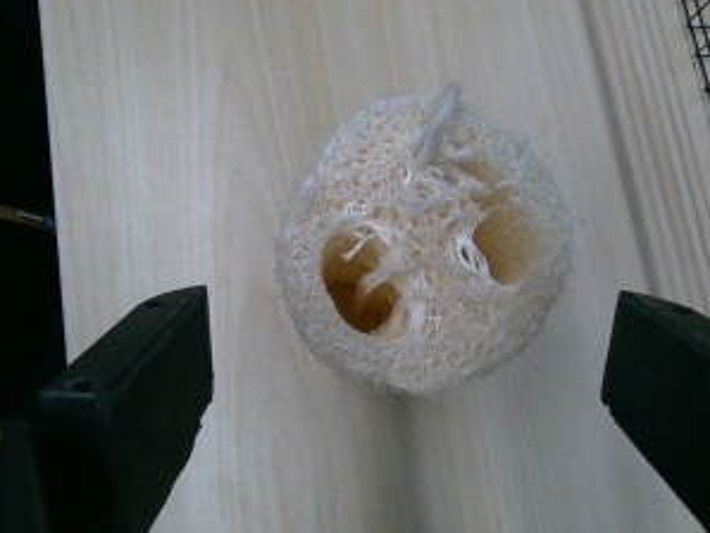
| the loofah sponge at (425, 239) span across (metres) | 0.06 |
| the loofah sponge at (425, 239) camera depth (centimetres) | 11 |
